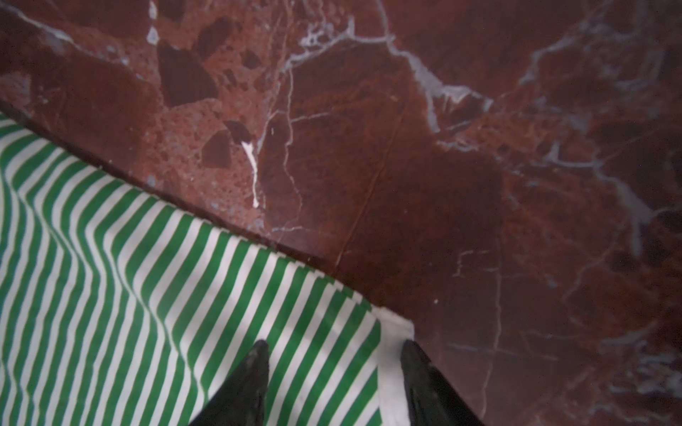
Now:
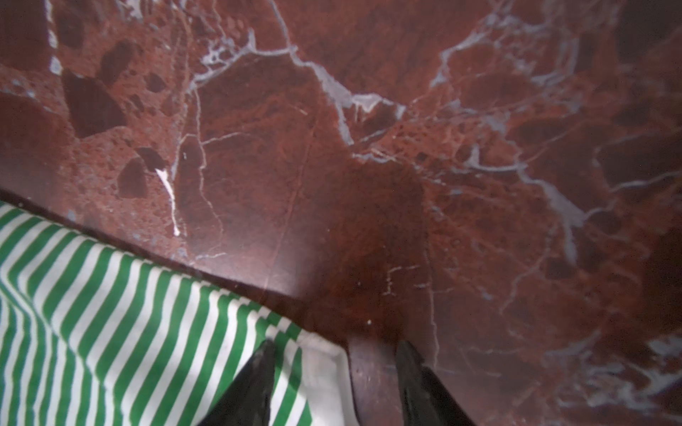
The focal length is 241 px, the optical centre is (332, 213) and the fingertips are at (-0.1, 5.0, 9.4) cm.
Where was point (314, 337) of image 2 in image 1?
[386, 311]
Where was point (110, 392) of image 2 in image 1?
[184, 355]
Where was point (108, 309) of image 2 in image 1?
[185, 273]
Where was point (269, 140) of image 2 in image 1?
[357, 122]
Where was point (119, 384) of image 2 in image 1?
[193, 347]
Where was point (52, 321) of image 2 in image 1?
[133, 281]
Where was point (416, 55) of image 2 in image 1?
[508, 53]
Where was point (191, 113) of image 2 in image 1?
[283, 91]
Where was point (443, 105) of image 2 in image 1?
[529, 102]
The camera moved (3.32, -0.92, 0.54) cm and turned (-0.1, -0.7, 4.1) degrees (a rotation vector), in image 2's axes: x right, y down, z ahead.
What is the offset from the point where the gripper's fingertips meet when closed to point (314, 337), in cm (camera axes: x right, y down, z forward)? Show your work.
Same point in image 1: (386, 311)
Lens distortion: small
With the camera's turn undone = (386, 311) rotated by (0.1, 0.7, -4.1) degrees = (396, 307)
Parallax in x = 396 − 314 = 82 px
Pixels from centre = 396 − 332 = 64 px
Depth = (focal length × move right − pixels from centre × move ahead) ÷ parallax = (241 × 3.32 − 64 × 0.54) ÷ 82 = (800.12 − 34.56) ÷ 82 = 765.56 ÷ 82 = 9.3 cm
Right of the camera ≈ -0.7 cm
Down from the camera ≈ 4.5 cm
From the fingertips = (right, down, depth) − fingertips = (-0.7, 4.5, 9.3) − (-0.1, 5.0, 9.4) = (-0.6, -0.5, -0.1) cm
Would the fingertips close on that exact spot? yes
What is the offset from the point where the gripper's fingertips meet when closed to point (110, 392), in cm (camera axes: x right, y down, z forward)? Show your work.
Same point in image 1: (184, 355)
Lens distortion: small
With the camera's turn undone = (184, 355) rotated by (0.1, 0.7, -4.1) degrees = (199, 363)
Parallax in x = 199 − 110 = 89 px
Pixels from centre = 199 − 332 = -133 px
Depth = (focal length × move right − pixels from centre × move ahead) ÷ parallax = (241 × 3.32 − (-133) × 0.54) ÷ 89 = (800.12 − (-71.82)) ÷ 89 = 871.94 ÷ 89 = 9.8 cm
Right of the camera ≈ -9.1 cm
Down from the camera ≈ 6.9 cm
From the fingertips = (right, down, depth) − fingertips = (-9.1, 6.9, 9.8) − (-0.1, 5.0, 9.4) = (-9.0, 1.9, 0.4) cm
Would the fingertips close on that exact spot? no
